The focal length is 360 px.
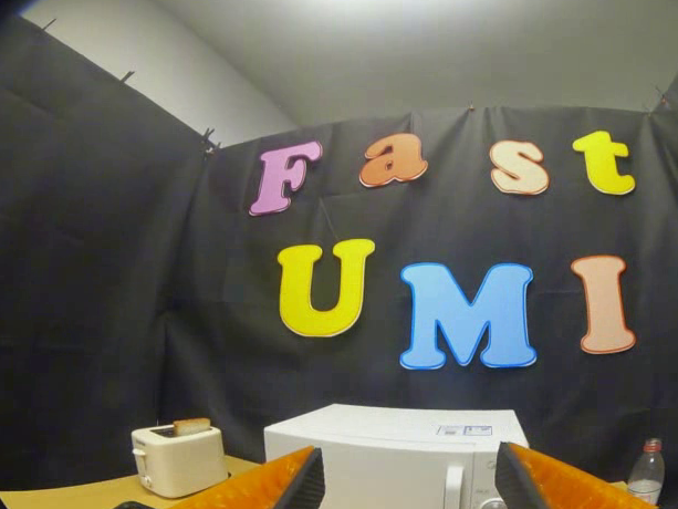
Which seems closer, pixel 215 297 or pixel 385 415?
pixel 385 415

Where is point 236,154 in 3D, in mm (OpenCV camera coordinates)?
(-442, -486, 1435)

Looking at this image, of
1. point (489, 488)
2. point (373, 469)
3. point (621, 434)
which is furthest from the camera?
point (621, 434)

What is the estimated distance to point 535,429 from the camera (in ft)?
2.179

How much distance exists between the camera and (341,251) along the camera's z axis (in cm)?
107.1

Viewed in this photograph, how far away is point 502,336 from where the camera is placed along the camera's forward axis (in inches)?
31.33

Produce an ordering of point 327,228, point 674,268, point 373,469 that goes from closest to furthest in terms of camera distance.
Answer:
point 373,469 → point 674,268 → point 327,228

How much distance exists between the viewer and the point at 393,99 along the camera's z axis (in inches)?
100.66

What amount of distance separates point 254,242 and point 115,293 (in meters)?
0.512

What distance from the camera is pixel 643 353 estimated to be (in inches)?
24.66

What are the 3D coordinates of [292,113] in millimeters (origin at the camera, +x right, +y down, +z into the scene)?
(-445, -1383, 2882)

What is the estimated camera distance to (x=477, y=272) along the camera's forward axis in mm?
893

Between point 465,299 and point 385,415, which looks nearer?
point 385,415

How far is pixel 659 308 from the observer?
64.3cm

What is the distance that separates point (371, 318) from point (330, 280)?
18.1 centimetres

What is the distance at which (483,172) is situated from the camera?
3.352 feet

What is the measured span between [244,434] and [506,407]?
0.753m

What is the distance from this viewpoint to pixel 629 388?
60.4 cm

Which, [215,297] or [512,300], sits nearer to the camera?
[512,300]

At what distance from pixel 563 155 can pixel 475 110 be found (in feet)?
1.252

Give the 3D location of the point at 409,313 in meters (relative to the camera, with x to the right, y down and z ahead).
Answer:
(0.183, 0.176, 0.917)

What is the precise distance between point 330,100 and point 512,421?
281.7 centimetres

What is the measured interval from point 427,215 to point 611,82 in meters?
2.158
